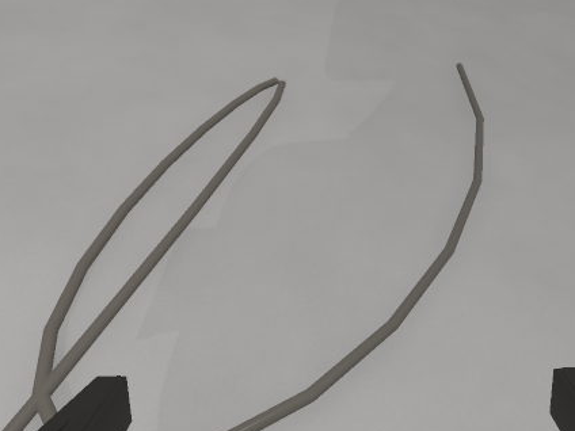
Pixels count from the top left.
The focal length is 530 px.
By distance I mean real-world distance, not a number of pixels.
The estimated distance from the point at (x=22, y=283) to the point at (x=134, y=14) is 162 millimeters.
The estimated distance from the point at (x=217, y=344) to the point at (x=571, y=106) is 193 millimeters.
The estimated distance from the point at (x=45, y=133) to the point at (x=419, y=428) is 145 millimeters.
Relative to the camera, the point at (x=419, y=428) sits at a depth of 115 millimeters.
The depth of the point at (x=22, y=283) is 136 millimeters.
